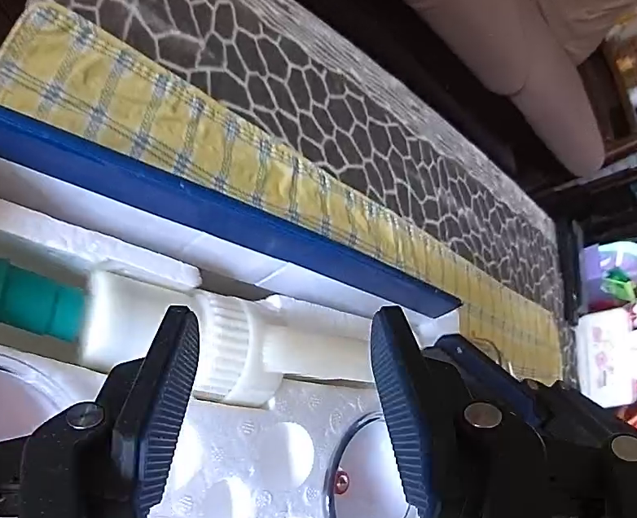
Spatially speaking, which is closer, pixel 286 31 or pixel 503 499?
pixel 503 499

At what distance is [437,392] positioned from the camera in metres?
0.084

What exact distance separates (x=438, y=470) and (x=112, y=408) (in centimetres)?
5.1

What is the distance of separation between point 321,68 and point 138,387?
35.8 centimetres

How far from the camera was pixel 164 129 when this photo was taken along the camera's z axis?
0.836 feet

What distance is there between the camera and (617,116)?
5.861 ft

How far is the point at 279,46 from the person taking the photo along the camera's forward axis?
0.349 meters

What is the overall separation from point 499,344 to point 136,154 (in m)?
0.469

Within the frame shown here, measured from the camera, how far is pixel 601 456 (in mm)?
70

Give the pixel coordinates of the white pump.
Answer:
(142, 312)

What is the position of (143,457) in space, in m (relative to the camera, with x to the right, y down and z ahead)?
(-0.025, 0.030, 0.067)

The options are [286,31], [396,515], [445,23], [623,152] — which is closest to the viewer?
[396,515]

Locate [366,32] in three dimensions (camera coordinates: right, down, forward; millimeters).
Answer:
(86, -386, 804)

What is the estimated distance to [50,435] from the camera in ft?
0.207

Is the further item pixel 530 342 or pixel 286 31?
pixel 530 342

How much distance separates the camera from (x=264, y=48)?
1.103ft

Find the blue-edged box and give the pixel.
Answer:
(158, 175)

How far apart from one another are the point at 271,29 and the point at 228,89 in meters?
0.081

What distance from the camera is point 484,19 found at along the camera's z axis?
87.1 cm
